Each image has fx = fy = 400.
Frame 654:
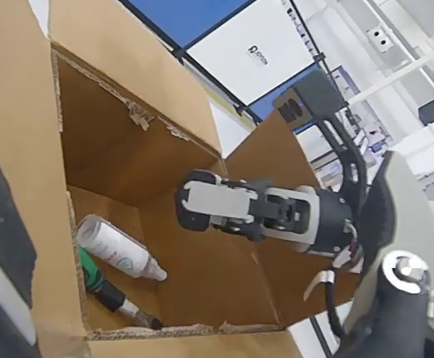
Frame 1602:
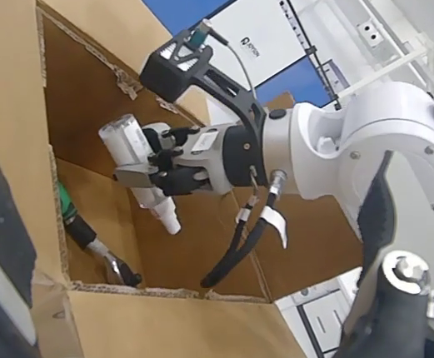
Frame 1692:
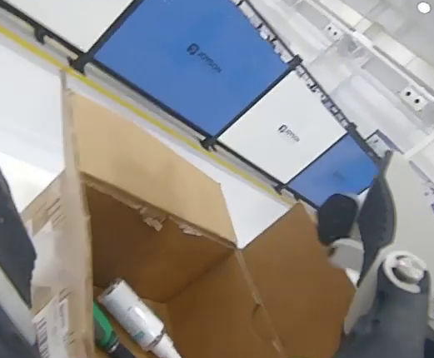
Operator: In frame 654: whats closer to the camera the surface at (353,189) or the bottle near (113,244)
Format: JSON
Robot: {"value": "surface at (353,189)"}
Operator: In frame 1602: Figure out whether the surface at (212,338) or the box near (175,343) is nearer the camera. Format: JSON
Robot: {"value": "box near (175,343)"}
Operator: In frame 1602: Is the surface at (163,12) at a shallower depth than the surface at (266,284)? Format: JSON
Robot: {"value": false}
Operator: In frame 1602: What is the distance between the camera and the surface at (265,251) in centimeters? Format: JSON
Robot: {"value_cm": 47.3}
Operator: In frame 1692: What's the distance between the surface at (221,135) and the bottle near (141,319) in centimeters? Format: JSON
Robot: {"value_cm": 322.5}
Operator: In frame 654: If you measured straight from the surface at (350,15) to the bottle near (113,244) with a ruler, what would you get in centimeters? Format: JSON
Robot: {"value_cm": 703.1}
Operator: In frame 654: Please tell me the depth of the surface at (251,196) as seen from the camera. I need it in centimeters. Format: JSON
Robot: {"value_cm": 29.7}
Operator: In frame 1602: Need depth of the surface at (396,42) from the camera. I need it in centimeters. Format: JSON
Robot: {"value_cm": 640.8}
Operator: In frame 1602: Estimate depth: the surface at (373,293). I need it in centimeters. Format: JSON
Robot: {"value_cm": 8.5}
